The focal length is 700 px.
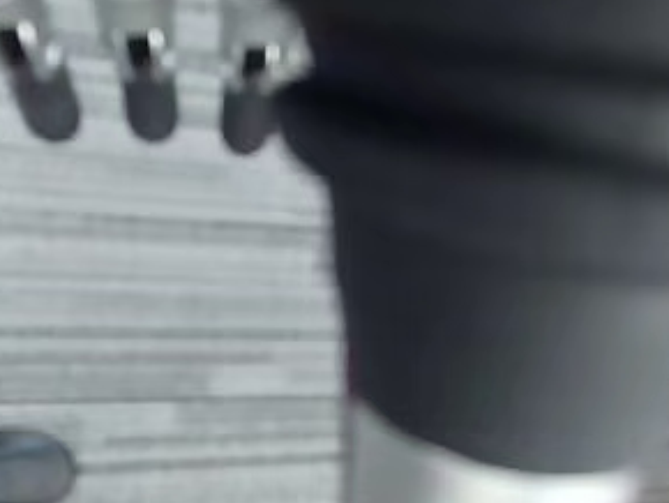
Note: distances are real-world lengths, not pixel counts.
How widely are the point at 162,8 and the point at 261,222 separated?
523mm

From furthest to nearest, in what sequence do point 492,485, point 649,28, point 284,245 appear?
point 284,245 > point 492,485 > point 649,28

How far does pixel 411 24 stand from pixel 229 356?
600 mm

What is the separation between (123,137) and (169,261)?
121mm

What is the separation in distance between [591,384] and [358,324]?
0.02 m

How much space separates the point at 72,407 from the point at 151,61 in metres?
0.48

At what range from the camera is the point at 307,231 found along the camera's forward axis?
67.8 centimetres

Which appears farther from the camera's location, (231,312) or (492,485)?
(231,312)

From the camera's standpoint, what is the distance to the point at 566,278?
52 mm

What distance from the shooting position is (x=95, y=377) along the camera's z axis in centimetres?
57.4

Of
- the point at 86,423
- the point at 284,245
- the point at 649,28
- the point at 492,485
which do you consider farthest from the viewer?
the point at 284,245

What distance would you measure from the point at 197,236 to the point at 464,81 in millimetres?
599

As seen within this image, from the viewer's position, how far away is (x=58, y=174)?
0.59 m

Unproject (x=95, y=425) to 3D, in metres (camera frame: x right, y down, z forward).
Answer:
(-0.204, 0.149, 0.568)

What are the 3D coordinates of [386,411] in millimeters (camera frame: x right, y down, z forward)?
(5, 15, 66)

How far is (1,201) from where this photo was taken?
0.56 meters

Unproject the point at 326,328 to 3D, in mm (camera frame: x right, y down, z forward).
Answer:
(-10, 74, 669)

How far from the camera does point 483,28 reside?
0.04 m

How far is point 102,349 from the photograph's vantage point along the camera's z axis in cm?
58.0

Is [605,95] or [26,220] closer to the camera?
[605,95]

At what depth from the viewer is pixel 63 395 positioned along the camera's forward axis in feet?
1.84

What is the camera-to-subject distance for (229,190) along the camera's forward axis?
650mm

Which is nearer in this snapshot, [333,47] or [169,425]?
[333,47]
